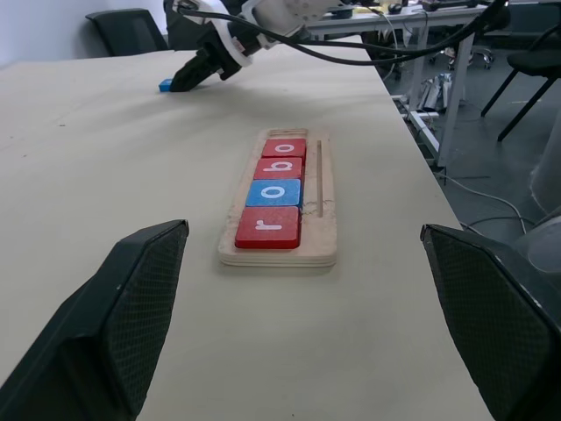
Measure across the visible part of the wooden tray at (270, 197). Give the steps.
True size ≈ 5.8 cm
Endpoints: (235, 197), (334, 197)
Size in pixels = 334 − 235 = 99 px
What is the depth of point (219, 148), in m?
0.285
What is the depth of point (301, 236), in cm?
17.1
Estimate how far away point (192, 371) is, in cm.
11.5
